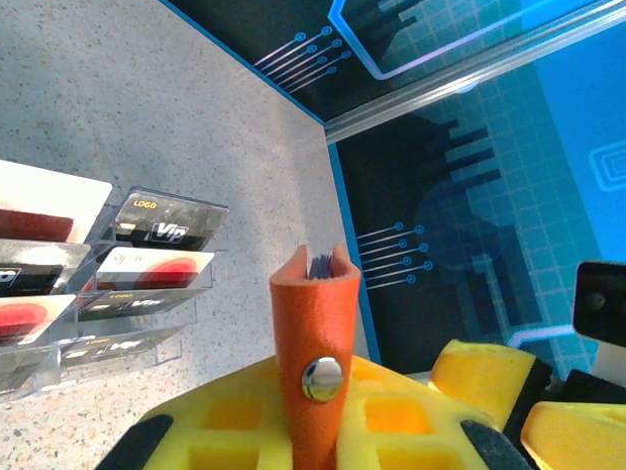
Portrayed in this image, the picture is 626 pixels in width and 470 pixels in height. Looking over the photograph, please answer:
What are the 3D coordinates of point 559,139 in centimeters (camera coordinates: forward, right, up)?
(69.0, 43.6, 16.8)

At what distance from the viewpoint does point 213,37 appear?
57.1cm

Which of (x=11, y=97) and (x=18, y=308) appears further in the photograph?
(x=11, y=97)

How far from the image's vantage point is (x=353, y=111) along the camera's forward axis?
0.860m

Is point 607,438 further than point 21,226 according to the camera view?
No

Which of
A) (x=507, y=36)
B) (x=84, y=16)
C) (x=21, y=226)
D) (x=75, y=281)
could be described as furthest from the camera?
(x=507, y=36)

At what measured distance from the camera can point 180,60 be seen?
0.481m

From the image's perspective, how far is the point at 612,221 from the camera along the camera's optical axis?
0.640 m

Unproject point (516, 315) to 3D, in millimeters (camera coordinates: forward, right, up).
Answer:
(694, 359, -143)

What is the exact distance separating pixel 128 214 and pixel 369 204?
0.669 m

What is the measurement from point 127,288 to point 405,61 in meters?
0.660

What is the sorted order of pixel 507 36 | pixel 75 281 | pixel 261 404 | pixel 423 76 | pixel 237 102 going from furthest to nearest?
pixel 423 76 > pixel 507 36 > pixel 237 102 > pixel 75 281 > pixel 261 404

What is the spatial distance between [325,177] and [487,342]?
430mm

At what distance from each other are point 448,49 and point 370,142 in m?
0.240

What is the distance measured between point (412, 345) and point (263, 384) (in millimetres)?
757

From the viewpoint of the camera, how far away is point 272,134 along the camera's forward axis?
636 mm

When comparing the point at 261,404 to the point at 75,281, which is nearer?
the point at 261,404

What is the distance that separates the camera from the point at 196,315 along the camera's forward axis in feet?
1.286

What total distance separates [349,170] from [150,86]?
0.535 metres

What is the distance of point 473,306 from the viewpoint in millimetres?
731

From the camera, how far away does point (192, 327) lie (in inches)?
15.08

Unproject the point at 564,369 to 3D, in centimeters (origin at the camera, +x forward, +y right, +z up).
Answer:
(65.0, 41.8, -22.3)

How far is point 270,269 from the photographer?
527 mm
